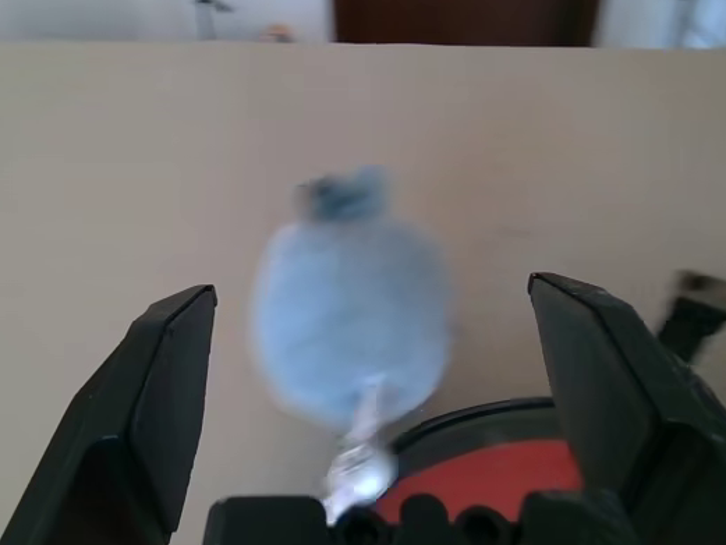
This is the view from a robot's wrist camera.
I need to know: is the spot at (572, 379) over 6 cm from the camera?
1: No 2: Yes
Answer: 2: Yes
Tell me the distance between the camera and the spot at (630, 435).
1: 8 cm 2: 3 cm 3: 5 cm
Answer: 1: 8 cm
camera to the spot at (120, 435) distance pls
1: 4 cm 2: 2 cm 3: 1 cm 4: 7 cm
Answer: 4: 7 cm
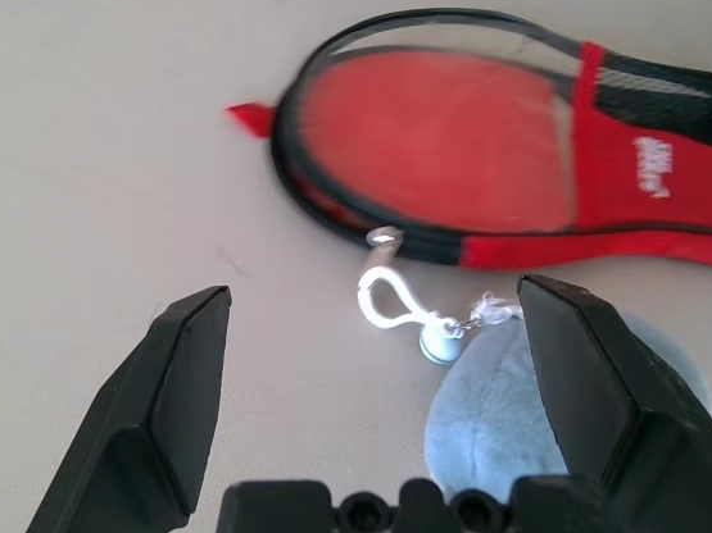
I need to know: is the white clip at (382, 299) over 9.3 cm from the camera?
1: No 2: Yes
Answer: 2: Yes
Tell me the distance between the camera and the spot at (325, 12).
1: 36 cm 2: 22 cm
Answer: 1: 36 cm
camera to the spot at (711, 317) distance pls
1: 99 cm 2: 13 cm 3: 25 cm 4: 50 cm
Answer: 3: 25 cm
